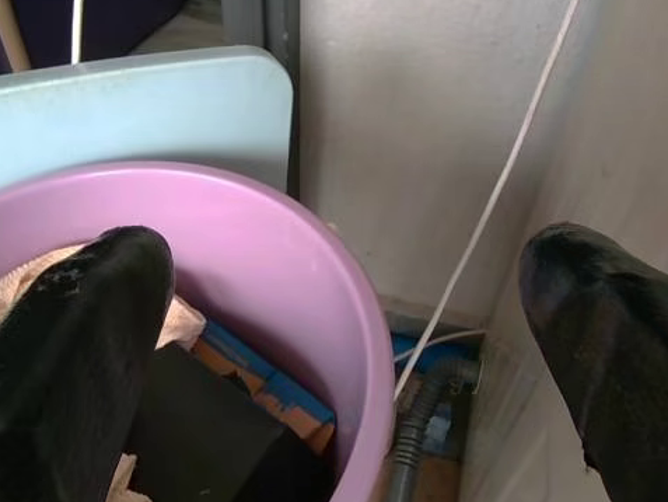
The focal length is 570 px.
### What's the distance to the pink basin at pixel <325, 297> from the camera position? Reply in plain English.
The distance between the lens and the pink basin at pixel <325, 297> is 36.3 centimetres.

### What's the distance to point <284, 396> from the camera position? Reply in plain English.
The distance between the lens and point <284, 396> is 39.5 centimetres.

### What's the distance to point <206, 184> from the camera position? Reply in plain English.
The distance between the lens and point <206, 184> is 40.1 centimetres.

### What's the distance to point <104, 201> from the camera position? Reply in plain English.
The distance between the lens and point <104, 201> is 41.3 centimetres.

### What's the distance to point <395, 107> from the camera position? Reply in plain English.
The distance between the lens and point <395, 107> is 76.4 centimetres.

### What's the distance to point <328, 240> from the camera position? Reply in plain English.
The distance between the lens and point <328, 240> is 35.1 centimetres.

